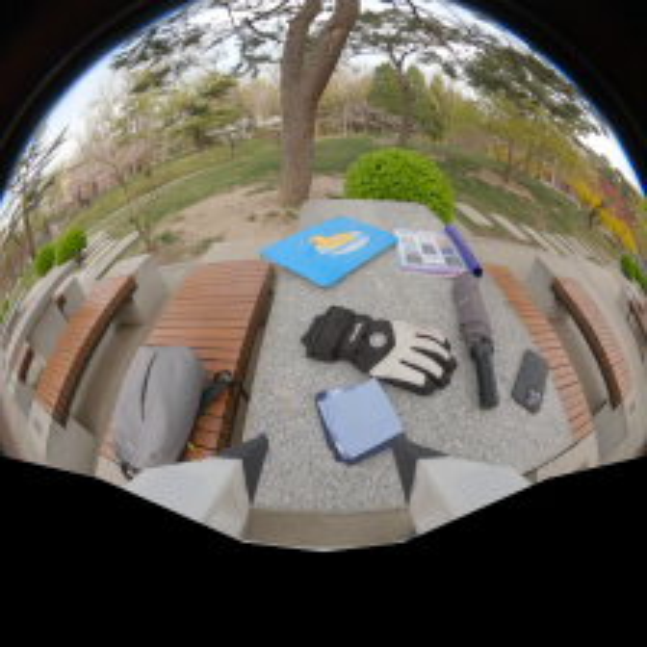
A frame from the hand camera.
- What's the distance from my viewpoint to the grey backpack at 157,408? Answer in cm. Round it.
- Roughly 56 centimetres from the viewpoint.
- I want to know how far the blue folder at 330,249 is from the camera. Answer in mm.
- 643 millimetres.
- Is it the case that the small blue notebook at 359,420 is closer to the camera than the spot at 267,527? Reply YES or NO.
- YES.
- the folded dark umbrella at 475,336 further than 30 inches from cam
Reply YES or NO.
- NO.
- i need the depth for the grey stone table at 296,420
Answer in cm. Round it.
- Roughly 34 centimetres.
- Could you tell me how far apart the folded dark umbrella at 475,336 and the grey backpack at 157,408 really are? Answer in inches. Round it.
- Somewhere around 31 inches.
